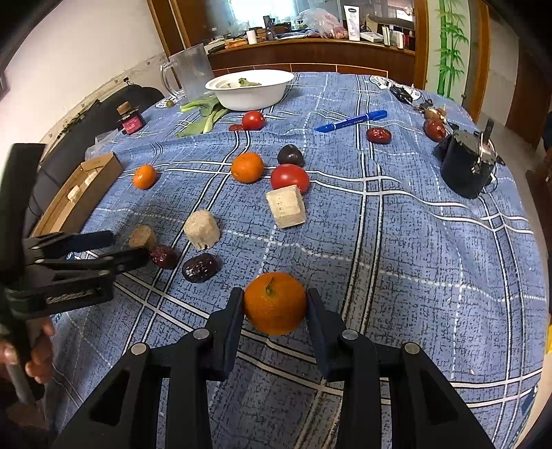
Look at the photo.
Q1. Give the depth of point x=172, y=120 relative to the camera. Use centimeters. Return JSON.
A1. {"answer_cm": 36.9}

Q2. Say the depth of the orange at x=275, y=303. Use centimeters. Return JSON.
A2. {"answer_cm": 10.2}

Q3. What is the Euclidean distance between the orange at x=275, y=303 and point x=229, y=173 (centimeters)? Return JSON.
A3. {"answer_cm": 16.4}

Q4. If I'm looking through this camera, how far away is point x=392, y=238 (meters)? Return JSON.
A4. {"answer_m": 0.144}

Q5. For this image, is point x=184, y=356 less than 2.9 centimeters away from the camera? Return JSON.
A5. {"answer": false}

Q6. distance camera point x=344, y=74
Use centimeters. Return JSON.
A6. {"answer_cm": 37.0}

